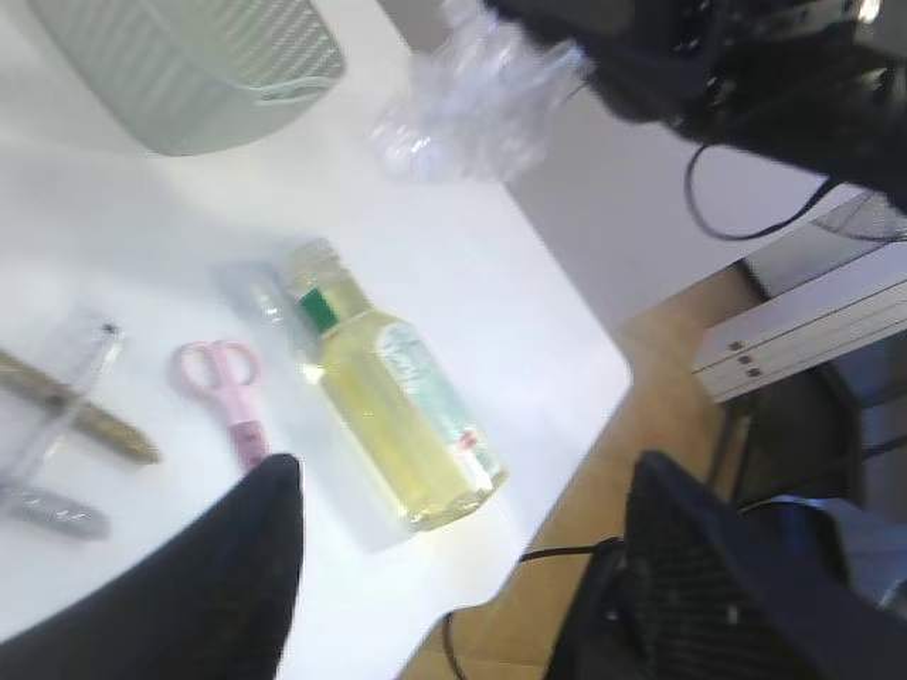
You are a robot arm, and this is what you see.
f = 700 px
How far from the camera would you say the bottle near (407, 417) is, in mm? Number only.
433
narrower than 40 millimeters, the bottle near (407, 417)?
No.
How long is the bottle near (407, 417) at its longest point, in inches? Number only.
7.9
